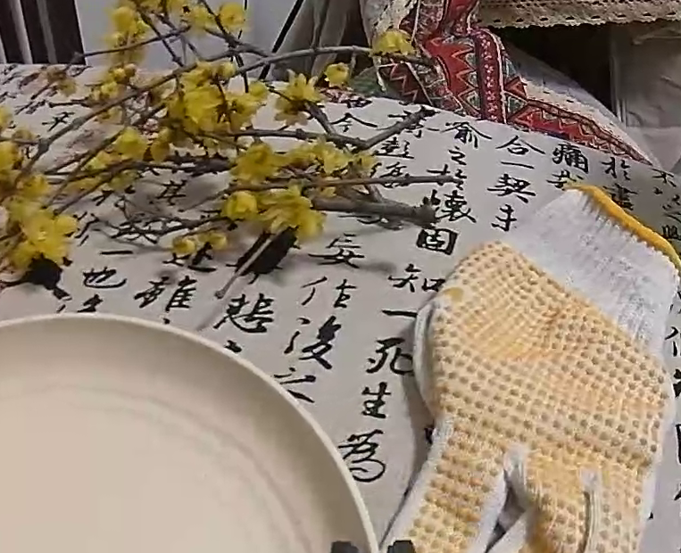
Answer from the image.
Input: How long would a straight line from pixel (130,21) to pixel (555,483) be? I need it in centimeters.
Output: They're about 23.7 cm apart.
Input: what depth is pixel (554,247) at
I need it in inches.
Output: Depth: 10.9 in.
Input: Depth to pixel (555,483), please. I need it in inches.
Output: Around 7.4 in.
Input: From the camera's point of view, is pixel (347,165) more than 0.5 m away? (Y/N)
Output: N
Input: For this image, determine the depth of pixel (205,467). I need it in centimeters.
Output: Approximately 18.2 cm.
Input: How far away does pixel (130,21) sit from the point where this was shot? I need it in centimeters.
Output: About 25.2 cm from the camera.
